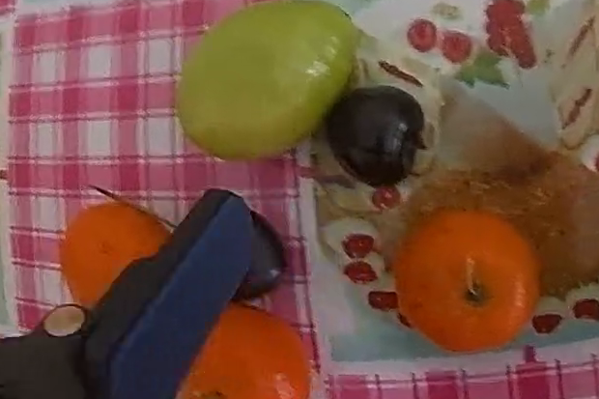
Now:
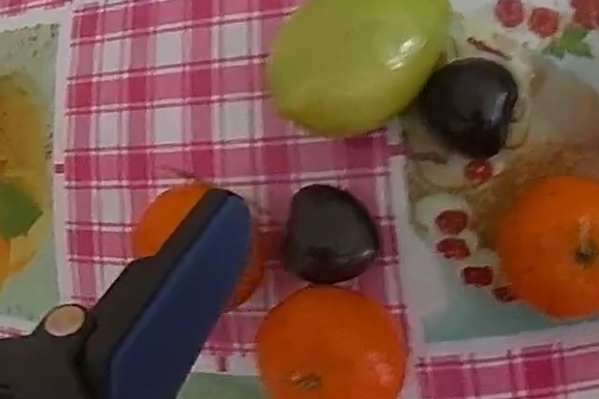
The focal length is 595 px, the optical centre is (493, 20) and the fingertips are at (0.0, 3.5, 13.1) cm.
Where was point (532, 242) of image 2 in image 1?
[423, 276]
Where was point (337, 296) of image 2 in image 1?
[244, 314]
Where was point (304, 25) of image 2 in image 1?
[212, 49]
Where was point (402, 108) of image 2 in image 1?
[308, 133]
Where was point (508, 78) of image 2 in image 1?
[413, 107]
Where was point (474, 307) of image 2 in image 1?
[380, 330]
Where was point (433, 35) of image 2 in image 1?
[335, 62]
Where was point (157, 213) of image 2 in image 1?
[87, 222]
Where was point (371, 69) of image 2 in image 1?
[271, 96]
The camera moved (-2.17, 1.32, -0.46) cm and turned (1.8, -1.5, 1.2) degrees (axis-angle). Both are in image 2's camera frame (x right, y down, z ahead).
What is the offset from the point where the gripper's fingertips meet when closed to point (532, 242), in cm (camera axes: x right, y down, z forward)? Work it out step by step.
Same point in image 1: (423, 276)
Lens distortion: too large to triangulate
Depth ≈ 13.8 cm
Right of the camera ≈ 1.0 cm
Down from the camera ≈ 5.4 cm
From the fingertips = (right, down, depth) − fingertips = (1.0, 5.4, 13.8) − (0.0, 3.5, 13.1) = (1.0, 1.9, 0.7) cm
Would the fingertips close on that exact spot? no
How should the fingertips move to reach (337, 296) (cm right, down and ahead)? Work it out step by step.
Same point in image 1: (244, 314)
Lens distortion: too large to triangulate
Depth ≈ 13.9 cm
Right of the camera ≈ -4.0 cm
Down from the camera ≈ 7.2 cm
From the fingertips = (right, down, depth) − fingertips = (-4.0, 7.2, 13.9) − (0.0, 3.5, 13.1) = (-4.0, 3.7, 0.8) cm
Would the fingertips close on that exact spot? no
